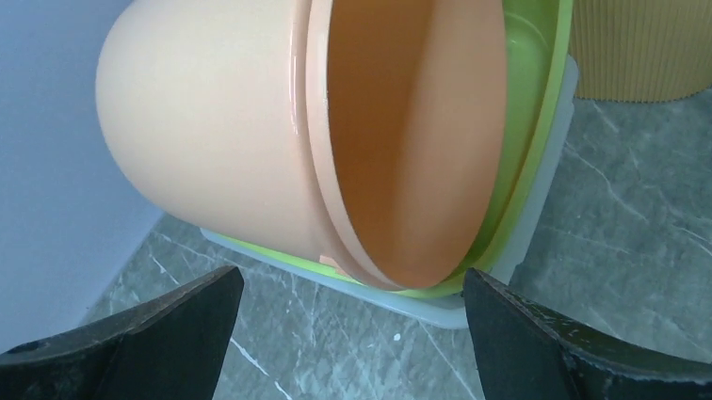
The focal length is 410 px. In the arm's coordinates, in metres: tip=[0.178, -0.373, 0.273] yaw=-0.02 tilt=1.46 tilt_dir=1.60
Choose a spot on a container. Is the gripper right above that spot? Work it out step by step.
Container: at (652, 47)
Spot straight below the gripper: (487, 394)
Gap right in the image ≈ 0.194 m
Gap up in the image ≈ 0.251 m
Image right, in the arm's axes = (cos(yaw), sin(yaw)) = (cos(-0.02), sin(-0.02)) = (1.000, -0.020)
Image up, in the arm's axes = (-sin(yaw), cos(yaw)) = (0.020, 1.000)
Move = gap right × image right + gap up × image up = 0.194 × (1.000, -0.020) + 0.251 × (0.020, 1.000) = (0.199, 0.247) m
Goal = tip + move = (0.178, -0.373) + (0.199, 0.247) = (0.377, -0.126) m
Distance to move = √(0.199² + 0.247²) = 0.317 m
Lined up (within 0.02 m)? 0.317 ≥ 0.02, so no
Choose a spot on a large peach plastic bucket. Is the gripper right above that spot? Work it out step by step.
Large peach plastic bucket: at (302, 115)
Spot straight below the gripper: (487, 394)
Gap right in the image ≈ -0.009 m
Gap up in the image ≈ 0.062 m
Image right, in the arm's axes = (cos(yaw), sin(yaw)) = (cos(-0.02), sin(-0.02)) = (1.000, -0.020)
Image up, in the arm's axes = (-sin(yaw), cos(yaw)) = (0.020, 1.000)
Move = gap right × image right + gap up × image up = -0.009 × (1.000, -0.020) + 0.062 × (0.020, 1.000) = (-0.008, 0.062) m
Goal = tip + move = (0.178, -0.373) + (-0.008, 0.062) = (0.170, -0.311) m
Distance to move = √((-0.008)² + 0.062²) = 0.063 m
Lined up (within 0.02 m)? 0.063 ≥ 0.02, so no
